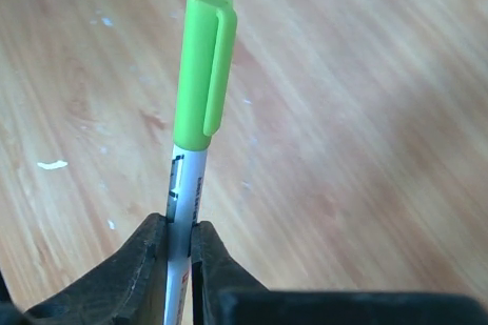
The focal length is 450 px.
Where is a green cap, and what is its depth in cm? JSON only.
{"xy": [210, 22], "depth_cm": 10.8}
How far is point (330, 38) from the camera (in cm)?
19.4
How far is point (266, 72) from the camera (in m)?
0.214
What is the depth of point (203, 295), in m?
0.085
